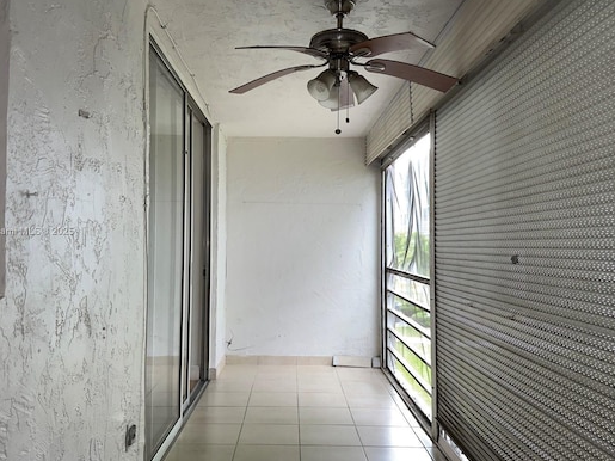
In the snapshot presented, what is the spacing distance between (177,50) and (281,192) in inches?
98.1

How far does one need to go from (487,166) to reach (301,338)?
3443 millimetres

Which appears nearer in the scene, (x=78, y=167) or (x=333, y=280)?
(x=78, y=167)

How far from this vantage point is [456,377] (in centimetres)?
257

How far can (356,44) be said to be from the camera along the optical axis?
6.83 feet

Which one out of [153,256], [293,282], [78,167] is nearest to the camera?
[78,167]

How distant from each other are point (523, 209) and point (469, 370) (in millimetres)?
986

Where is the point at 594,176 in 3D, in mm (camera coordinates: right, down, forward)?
(883, -167, 1393)

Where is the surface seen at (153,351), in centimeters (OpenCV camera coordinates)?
(-89, 70, 259)

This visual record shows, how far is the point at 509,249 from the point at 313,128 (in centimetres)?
315

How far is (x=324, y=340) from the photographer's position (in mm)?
5124

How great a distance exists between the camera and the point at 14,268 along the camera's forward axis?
3.72 feet

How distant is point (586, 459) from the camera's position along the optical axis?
1.41 m

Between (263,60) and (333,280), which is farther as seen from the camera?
(333,280)

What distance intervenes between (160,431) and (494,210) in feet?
7.72

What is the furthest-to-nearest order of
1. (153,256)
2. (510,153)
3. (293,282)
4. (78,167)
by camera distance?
1. (293,282)
2. (153,256)
3. (510,153)
4. (78,167)

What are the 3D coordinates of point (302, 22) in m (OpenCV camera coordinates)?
(-0.03, -1.15, 2.48)

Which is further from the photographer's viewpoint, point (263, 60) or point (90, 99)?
point (263, 60)

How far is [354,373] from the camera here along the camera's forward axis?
479cm

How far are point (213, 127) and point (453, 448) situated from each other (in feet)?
11.4

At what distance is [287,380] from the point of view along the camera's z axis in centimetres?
446

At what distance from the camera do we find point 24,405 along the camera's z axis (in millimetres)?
1166

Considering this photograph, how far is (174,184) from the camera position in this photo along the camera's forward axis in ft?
10.2
